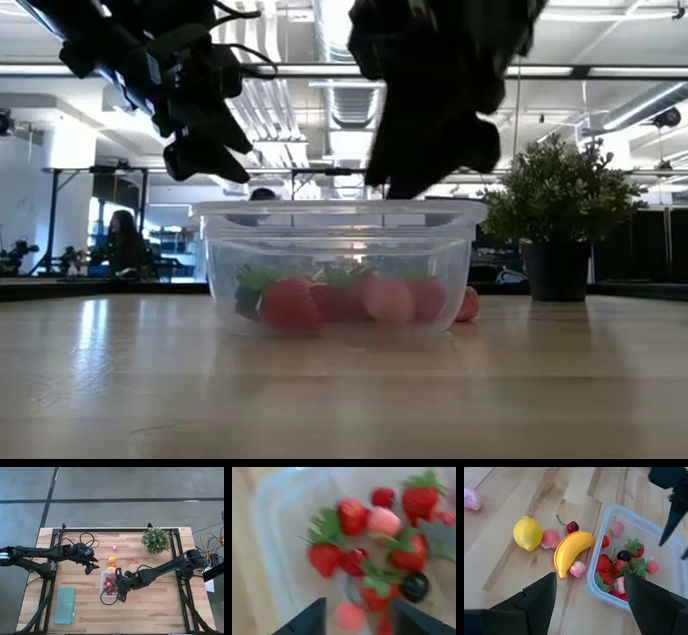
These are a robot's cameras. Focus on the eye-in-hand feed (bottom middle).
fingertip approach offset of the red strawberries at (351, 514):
3.2 in.
